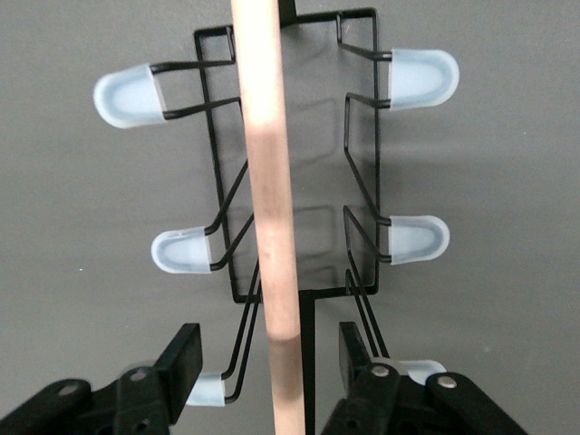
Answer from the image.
**Question:** camera to the handle at column 275, row 227 distance pls
(Unit: m) Digits only.
**Answer:** 0.12

**Question:** please estimate depth for the spot at column 319, row 178
(Unit: m) Digits only.
**Answer:** 0.30

**Question:** Out of the spot at column 282, row 218 and the rack at column 357, row 163, which is closer in?
**Answer:** spot at column 282, row 218

**Question:** So how far away from us is the spot at column 478, row 29 in this picture, in m? Digits only.
**Answer:** 0.26

**Question:** How far apart, point to point, are the spot at column 50, row 54 and the rack at column 357, row 163, in m? Digits only.
**Answer:** 0.26

**Question:** How far does the spot at column 319, row 178 sit from the handle at column 275, row 227, in m? Digits only.
**Answer:** 0.18

